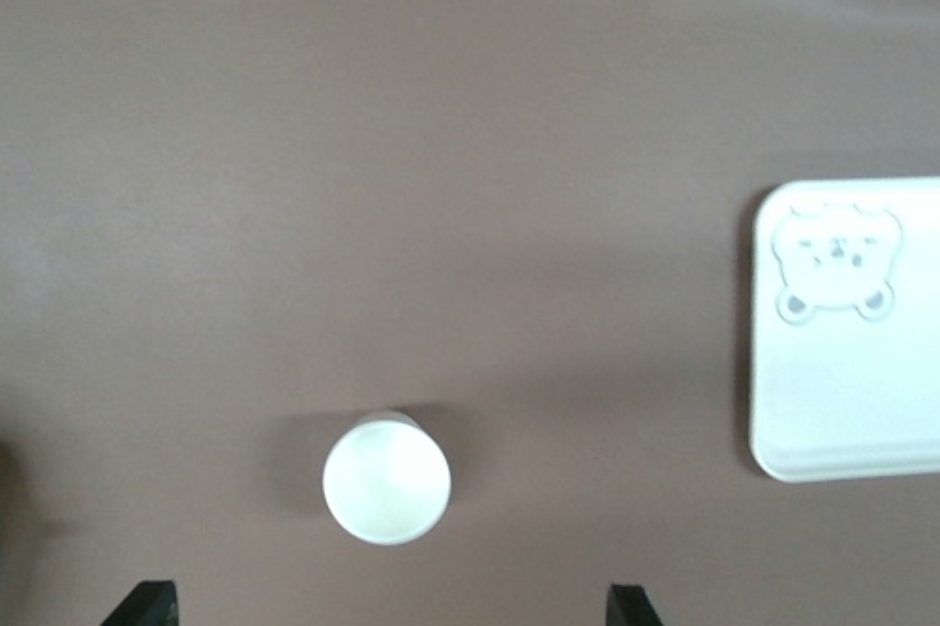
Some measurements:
Q1. Should the TCP slide left or right to align with the white cup located at (387, 480)?
A1. Left.

Q2. The white cup located at (387, 480) — how far ahead of the fingertips along the approach axis?
A2. 279 mm.

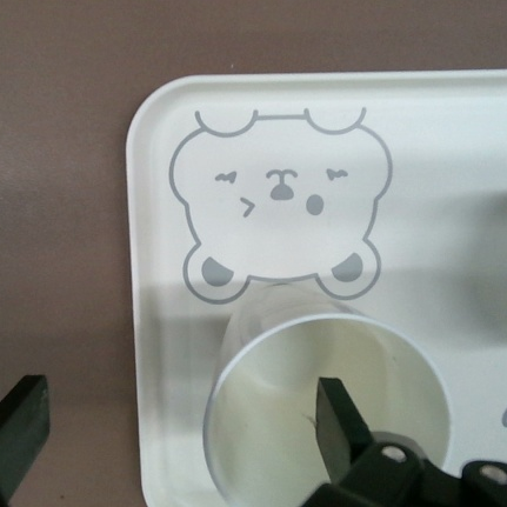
Q3. Should the TCP slide left or right to align with the tray located at (454, 168)?
A3. Right.

Q4. The tray located at (454, 168) — how far ahead of the fingertips along the approach axis?
A4. 57 mm.

